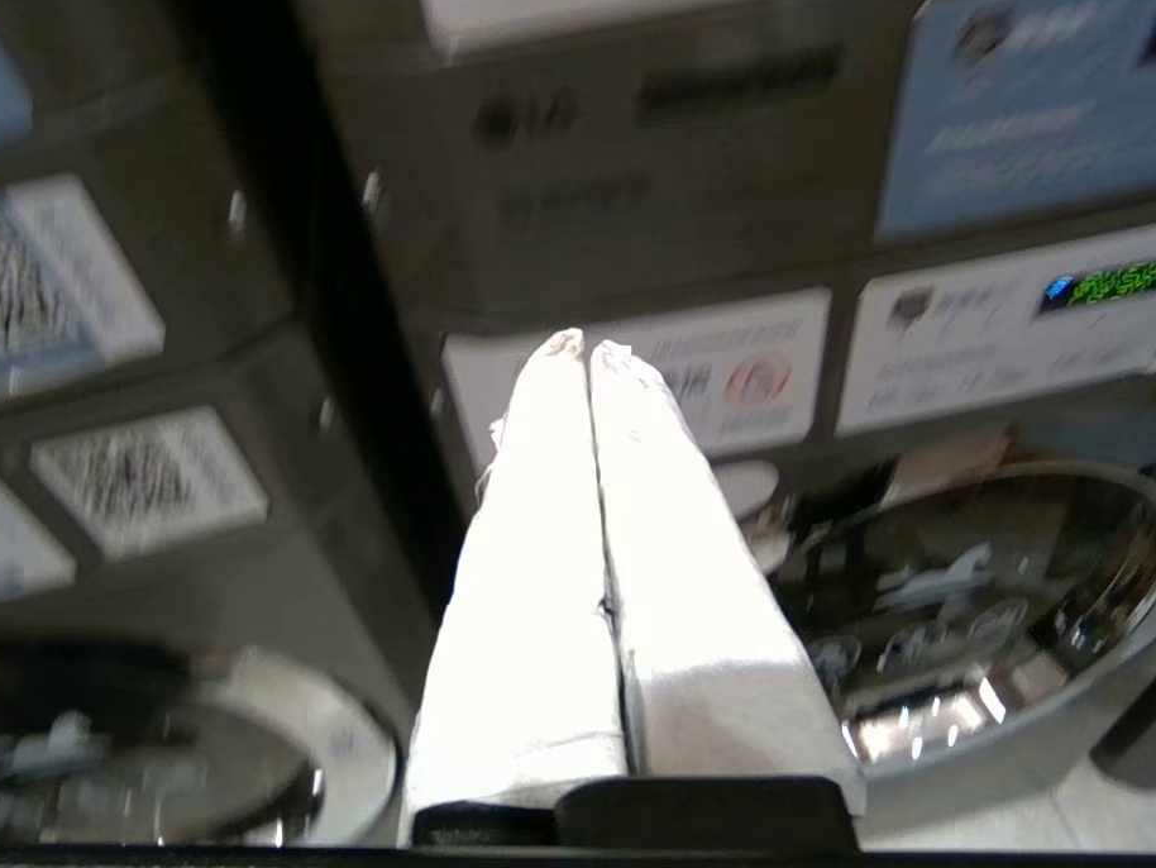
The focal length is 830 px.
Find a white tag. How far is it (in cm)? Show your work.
Pixel: (152, 480)
Edge pixels: (63, 504), (246, 462)
Size in pixels = √((246 − 63)² + (504 − 462)²) = 188 px
True size ≈ 10.0 cm
Distance = focal length × true size / size in pixels = 830 × 10.0 / 188 = 44.1 cm
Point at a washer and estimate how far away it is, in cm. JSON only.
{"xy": [68, 635], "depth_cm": 53.9}
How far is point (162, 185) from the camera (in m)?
0.34
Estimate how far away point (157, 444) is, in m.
0.43
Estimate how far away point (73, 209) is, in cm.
33.2
